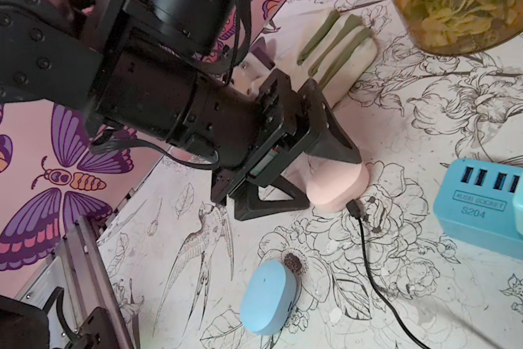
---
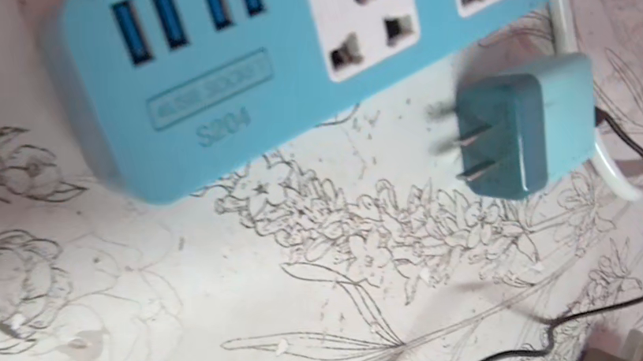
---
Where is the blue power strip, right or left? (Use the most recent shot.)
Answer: left
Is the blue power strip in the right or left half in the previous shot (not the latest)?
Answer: right
